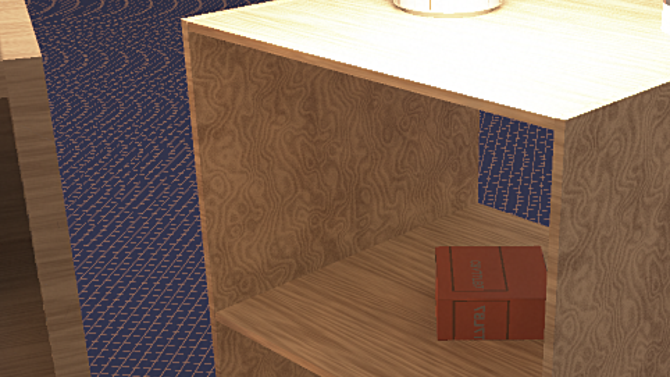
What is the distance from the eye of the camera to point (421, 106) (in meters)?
0.801

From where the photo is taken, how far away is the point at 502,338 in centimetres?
66.4

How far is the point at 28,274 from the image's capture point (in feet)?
1.937

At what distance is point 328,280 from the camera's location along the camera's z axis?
0.753 metres

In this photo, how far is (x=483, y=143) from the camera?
217.9cm

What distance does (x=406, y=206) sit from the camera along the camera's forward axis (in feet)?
2.681
